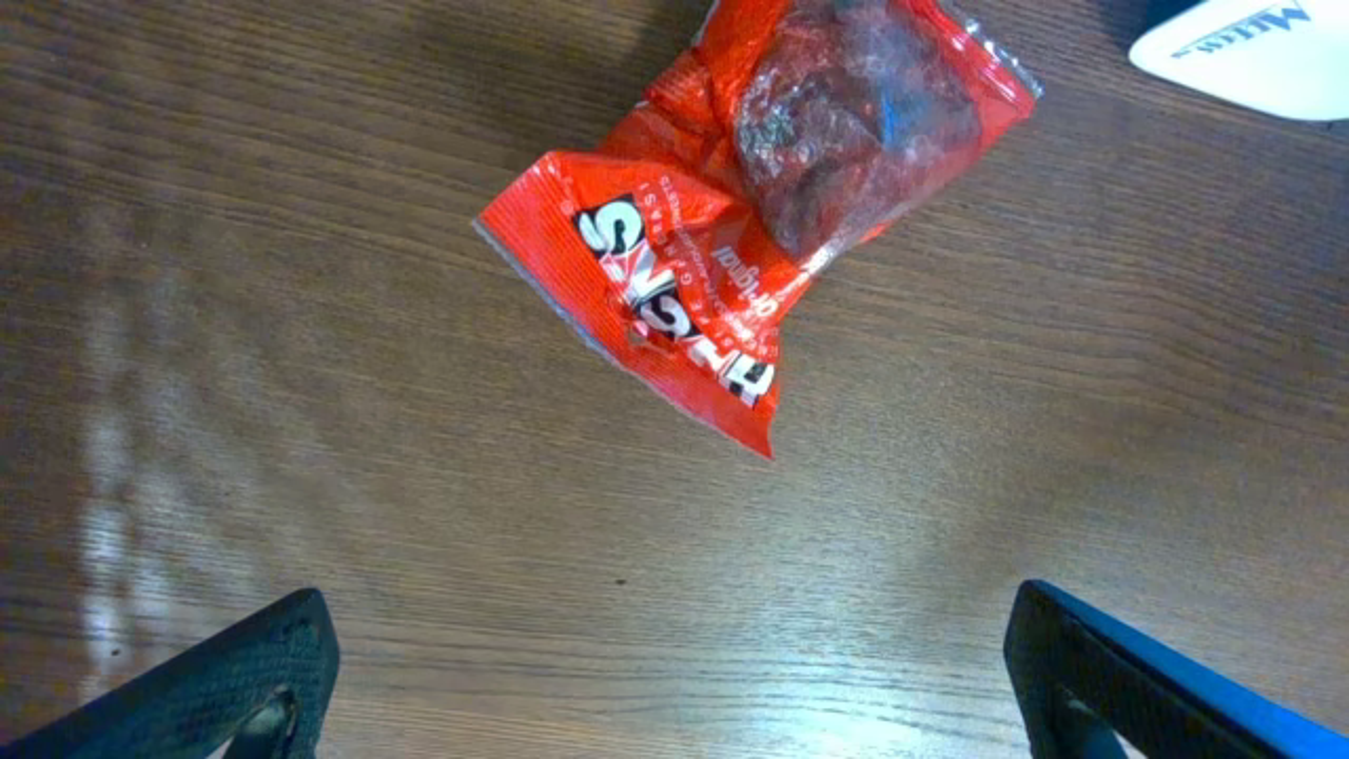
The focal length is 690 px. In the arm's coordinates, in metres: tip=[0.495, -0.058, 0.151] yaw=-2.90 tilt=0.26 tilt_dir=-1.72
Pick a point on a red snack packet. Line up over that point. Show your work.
Red snack packet: pixel (835, 102)
Spot straight below the gripper: (631, 380)
Offset right in the image ≈ 0.056 m
Offset up in the image ≈ 0.090 m
Image right, in the arm's axes = (cos(yaw), sin(yaw)) = (cos(-2.90), sin(-2.90)) = (-0.971, -0.239)
Image up, in the arm's axes = (-sin(yaw), cos(yaw)) = (0.239, -0.971)
Move = offset right · image right + offset up · image up = 0.056 · (-0.971, -0.239) + 0.090 · (0.239, -0.971) = (-0.033, -0.101) m
Target = tip + move = (0.495, -0.058) + (-0.033, -0.101) = (0.462, -0.159) m
Distance to move = √((-0.033)² + (-0.101)²) = 0.106 m
Lined up before moving (within 0.02 m)? 0.106 ≥ 0.02, so no
